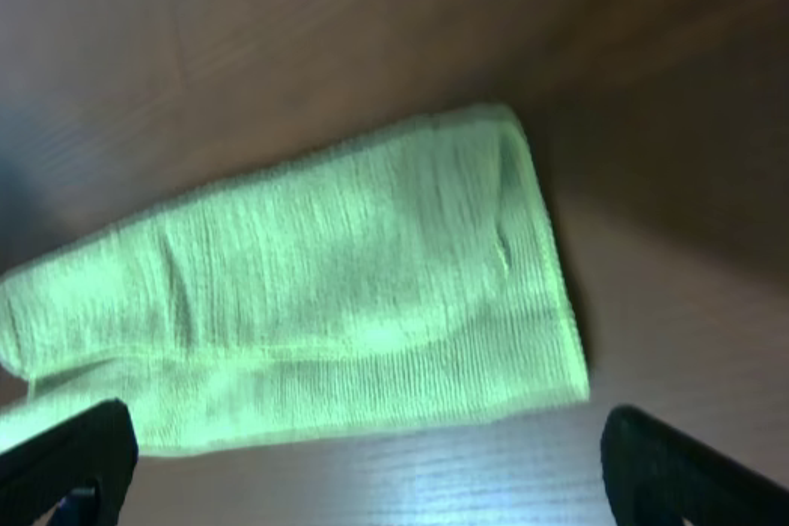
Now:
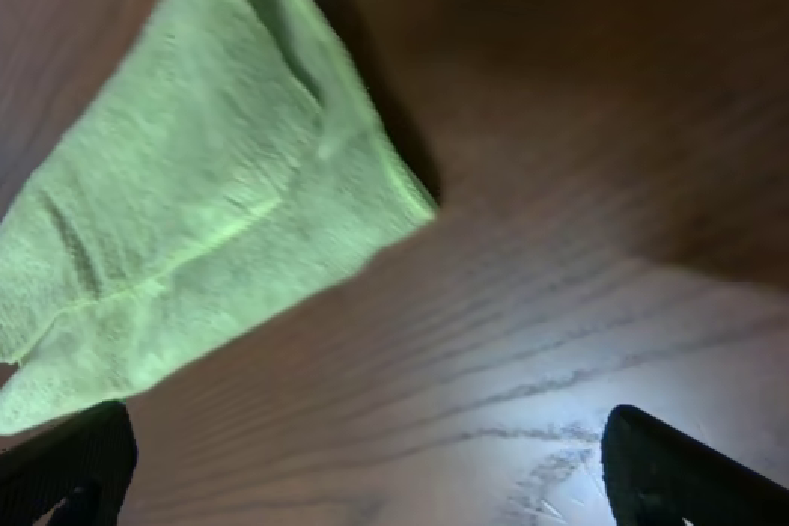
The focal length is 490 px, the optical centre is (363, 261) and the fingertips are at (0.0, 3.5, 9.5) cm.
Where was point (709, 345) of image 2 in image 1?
out of view
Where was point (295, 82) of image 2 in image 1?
[497, 246]
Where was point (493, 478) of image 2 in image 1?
out of view
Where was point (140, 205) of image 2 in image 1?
[275, 288]
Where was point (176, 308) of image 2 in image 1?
[278, 395]
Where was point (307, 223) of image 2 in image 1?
[463, 367]
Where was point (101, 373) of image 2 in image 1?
[155, 427]
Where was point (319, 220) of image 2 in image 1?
[477, 369]
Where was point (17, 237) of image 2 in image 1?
[107, 265]
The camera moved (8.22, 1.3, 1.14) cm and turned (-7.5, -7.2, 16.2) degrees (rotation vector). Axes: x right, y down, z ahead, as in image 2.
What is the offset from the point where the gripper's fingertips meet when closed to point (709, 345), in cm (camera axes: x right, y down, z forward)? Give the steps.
In image 1: out of view, so can't triangulate
Depth ~ 11.9 cm
Right of the camera = (x - centre x) * depth / focal length = (709 - 363) * 11.9 / 490 = 8.4 cm
Down from the camera = (y - centre y) * depth / focal length = (345 - 261) * 11.9 / 490 = 2.0 cm
From the fingertips = (right, down, depth) - fingertips = (8.4, 2.0, 11.9) - (0.0, 3.5, 9.5) = (8.4, -1.5, 2.4) cm
If I closed now, would that point be between the fingertips? no
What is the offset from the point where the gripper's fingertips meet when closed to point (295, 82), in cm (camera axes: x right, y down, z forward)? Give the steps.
In image 1: (497, 246)
Lens distortion: small
Without the rotation = (497, 246) rotated by (7.5, 7.2, -16.2) degrees = (549, 132)
Shift in x = 549 - 295 = 254 px
Pixels from centre = 549 - 363 = 186 px
Depth = (focal length * move right - pixels from centre * move ahead) / shift = (490 * 8.22 - 186 * 1.14) / 254 = (4027.8 - 212.04) / 254 = 3815.76 / 254 = 15.0 cm
Right of the camera = (x - centre x) * depth / focal length = (295 - 363) * 15.0 / 490 = -2.1 cm
Down from the camera = (y - centre y) * depth / focal length = (82 - 261) * 15.0 / 490 = -5.5 cm
From the fingertips = (right, down, depth) - fingertips = (-2.1, -5.5, 15.0) - (0.0, 3.5, 9.5) = (-2.1, -9.0, 5.5) cm
If I closed now, would that point be between the fingertips? no
